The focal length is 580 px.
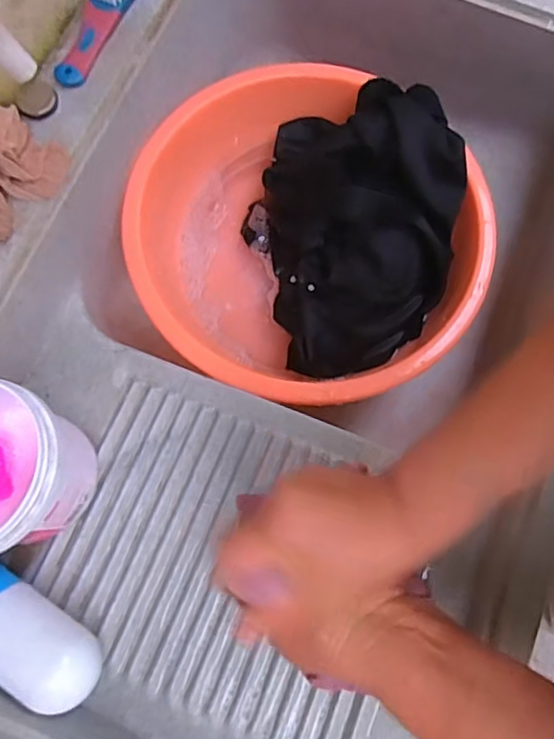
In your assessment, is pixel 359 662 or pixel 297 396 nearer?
pixel 359 662

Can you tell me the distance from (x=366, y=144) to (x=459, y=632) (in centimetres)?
43.1

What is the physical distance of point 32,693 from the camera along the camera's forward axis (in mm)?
448

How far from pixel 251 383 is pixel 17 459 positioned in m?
0.21

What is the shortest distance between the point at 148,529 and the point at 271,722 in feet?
0.59

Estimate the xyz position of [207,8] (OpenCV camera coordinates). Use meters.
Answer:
(-0.082, -0.447, 0.717)

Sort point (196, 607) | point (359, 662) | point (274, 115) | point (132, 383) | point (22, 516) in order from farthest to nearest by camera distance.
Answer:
1. point (274, 115)
2. point (132, 383)
3. point (196, 607)
4. point (22, 516)
5. point (359, 662)

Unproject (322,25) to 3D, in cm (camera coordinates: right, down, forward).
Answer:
(5.9, -42.1, 69.5)

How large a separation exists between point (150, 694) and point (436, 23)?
27.74 inches

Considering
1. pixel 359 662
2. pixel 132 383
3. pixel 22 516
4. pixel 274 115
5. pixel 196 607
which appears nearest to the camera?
pixel 359 662

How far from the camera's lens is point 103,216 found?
62.2 centimetres

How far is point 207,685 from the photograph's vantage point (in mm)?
475

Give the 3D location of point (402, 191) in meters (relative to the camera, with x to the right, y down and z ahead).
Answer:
(0.130, -0.182, 0.575)

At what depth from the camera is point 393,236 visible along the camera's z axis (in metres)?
0.59

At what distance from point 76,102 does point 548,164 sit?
52.3cm

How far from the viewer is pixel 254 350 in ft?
2.21

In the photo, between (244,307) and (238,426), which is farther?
(244,307)

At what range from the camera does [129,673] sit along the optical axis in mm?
487

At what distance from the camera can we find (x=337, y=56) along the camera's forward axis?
739mm

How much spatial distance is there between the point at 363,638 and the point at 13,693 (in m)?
0.28

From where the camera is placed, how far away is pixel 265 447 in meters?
0.52

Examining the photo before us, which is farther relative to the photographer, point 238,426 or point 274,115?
point 274,115

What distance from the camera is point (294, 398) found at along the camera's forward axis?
21.14 inches
